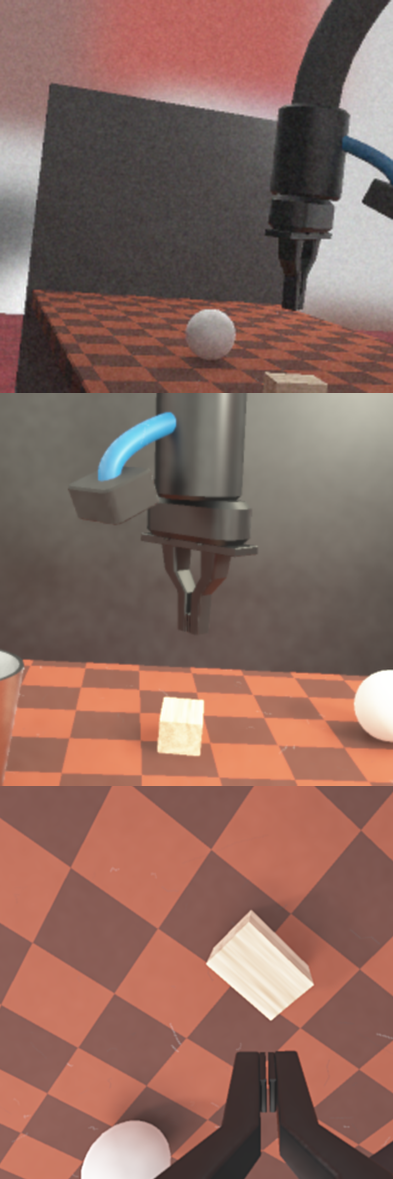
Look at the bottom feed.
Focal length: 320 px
The camera sees the ball at (123, 1165) at a depth of 21.5 cm.
For the block at (260, 966) versus pixel (12, 969), closer to the camera is the block at (260, 966).
Seen from the camera, pixel (345, 1059) lies further off than pixel (233, 937) by about 4.6 cm.
The distance separating the ball at (123, 1165) and the block at (260, 966) is roughly 15.5 cm.
Of pixel (230, 826) and pixel (0, 929), the lower depth value goes to pixel (230, 826).
Of pixel (156, 1004) and pixel (100, 1069), the one in front from the camera's view is pixel (156, 1004).
